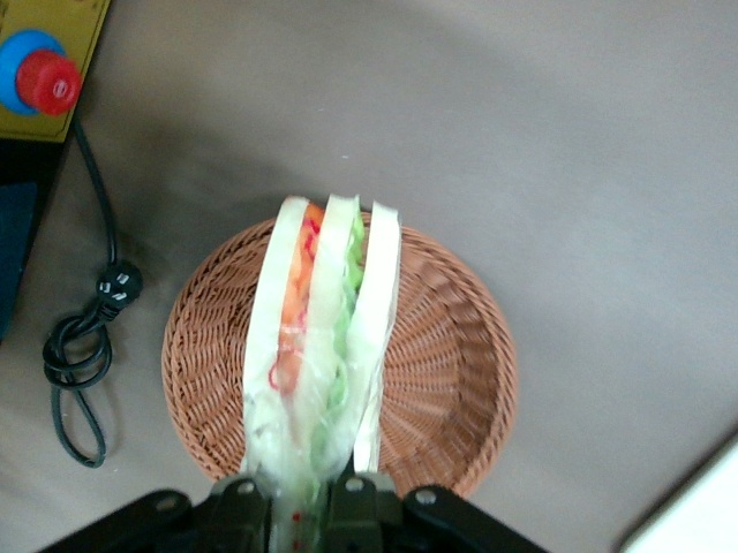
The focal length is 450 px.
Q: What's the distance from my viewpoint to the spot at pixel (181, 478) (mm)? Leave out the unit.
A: 464
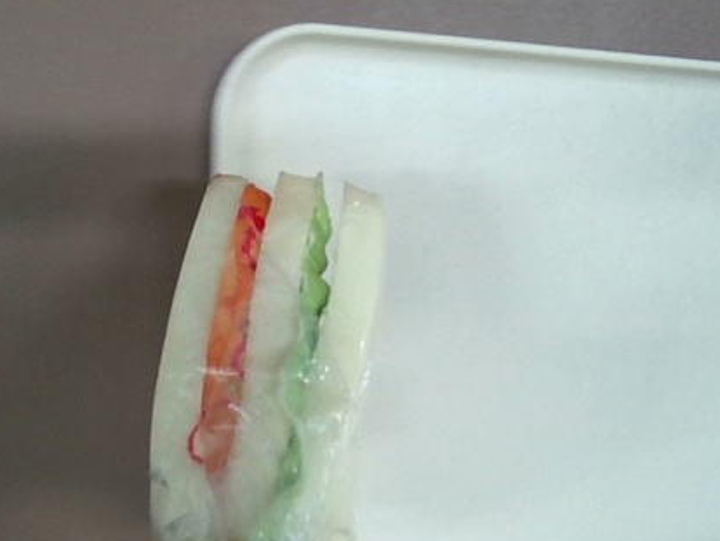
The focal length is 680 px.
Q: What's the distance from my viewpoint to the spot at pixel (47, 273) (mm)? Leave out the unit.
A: 259
